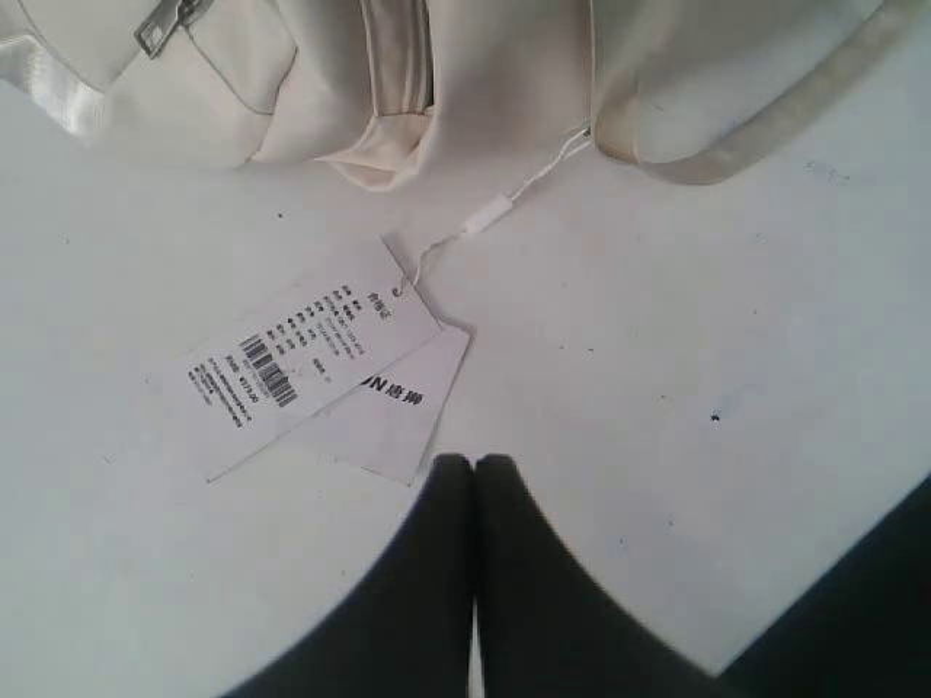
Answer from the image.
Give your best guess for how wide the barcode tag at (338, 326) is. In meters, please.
0.047 m

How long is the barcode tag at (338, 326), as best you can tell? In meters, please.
0.100 m

